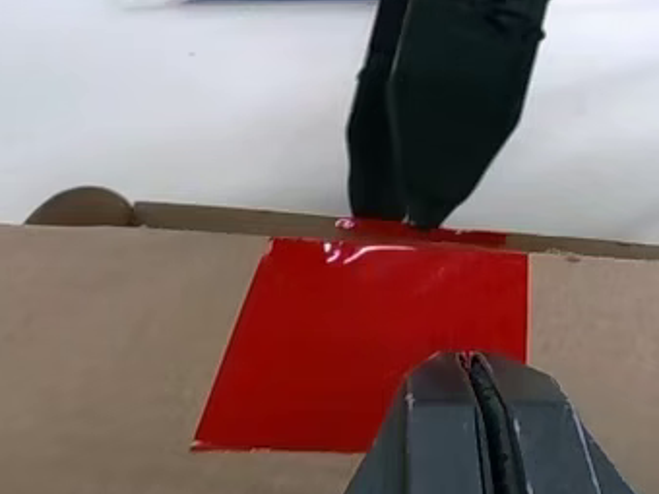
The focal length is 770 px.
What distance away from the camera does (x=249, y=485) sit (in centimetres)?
9.7

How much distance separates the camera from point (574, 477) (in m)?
0.06

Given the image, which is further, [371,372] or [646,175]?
[646,175]

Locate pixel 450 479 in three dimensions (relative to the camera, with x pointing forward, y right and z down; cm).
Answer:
(6.3, 1.0, 2.0)

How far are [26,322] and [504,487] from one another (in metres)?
0.09

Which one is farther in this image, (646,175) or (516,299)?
(646,175)

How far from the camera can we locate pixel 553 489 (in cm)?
6.2

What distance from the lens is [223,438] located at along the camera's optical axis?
0.340ft

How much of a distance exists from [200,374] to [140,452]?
0.01 metres

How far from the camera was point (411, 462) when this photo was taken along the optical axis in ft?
0.21

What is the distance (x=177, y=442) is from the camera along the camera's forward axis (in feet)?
0.34

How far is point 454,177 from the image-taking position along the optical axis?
0.515ft

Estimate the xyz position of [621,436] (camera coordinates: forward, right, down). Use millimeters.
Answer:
(100, 40, 26)

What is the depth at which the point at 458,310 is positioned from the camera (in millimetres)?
121

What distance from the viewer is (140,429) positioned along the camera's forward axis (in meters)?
0.11

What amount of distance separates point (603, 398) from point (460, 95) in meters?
0.07

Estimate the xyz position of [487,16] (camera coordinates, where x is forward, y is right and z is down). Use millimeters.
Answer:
(149, 30, -44)

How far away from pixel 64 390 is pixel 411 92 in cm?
8.4

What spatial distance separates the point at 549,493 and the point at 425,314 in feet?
0.20
